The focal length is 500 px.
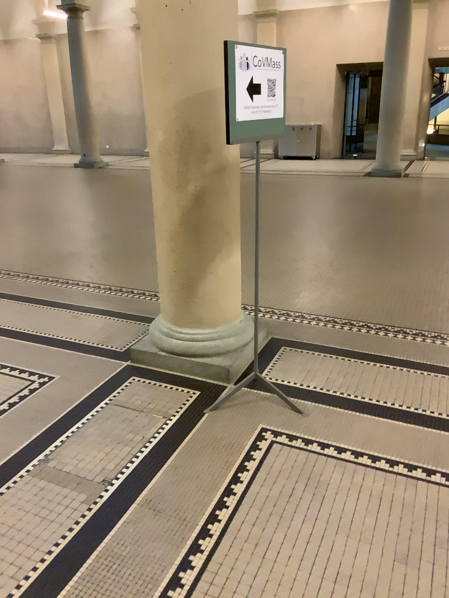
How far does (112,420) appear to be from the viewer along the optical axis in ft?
8.73

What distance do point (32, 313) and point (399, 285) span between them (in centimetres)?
318

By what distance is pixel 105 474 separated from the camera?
2.27m

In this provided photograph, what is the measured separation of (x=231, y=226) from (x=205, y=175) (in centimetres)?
36

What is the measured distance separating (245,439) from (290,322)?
1.50 meters

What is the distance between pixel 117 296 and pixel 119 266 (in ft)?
2.35

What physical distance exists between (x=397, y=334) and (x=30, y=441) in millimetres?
2490

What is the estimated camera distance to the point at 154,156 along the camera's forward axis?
2.79 metres

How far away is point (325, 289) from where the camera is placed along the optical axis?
447cm

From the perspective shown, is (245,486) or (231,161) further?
(231,161)

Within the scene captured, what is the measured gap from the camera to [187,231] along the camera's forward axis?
2887mm

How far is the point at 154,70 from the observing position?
8.63 ft

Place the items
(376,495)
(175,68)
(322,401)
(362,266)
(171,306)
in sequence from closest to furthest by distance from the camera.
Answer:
(376,495)
(175,68)
(322,401)
(171,306)
(362,266)

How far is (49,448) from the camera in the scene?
244cm

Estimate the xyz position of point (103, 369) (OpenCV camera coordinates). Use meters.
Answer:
(-0.78, 0.49, 3.19)

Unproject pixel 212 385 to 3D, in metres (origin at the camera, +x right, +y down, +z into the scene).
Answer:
(-0.06, 0.56, 2.97)

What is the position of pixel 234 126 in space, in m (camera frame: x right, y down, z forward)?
(0.04, -0.72, 2.15)

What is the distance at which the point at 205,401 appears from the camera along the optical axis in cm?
280

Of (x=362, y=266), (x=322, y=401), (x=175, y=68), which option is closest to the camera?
(x=175, y=68)

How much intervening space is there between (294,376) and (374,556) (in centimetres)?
132

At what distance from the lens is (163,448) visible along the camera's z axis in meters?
2.43

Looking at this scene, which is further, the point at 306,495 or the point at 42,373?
the point at 42,373
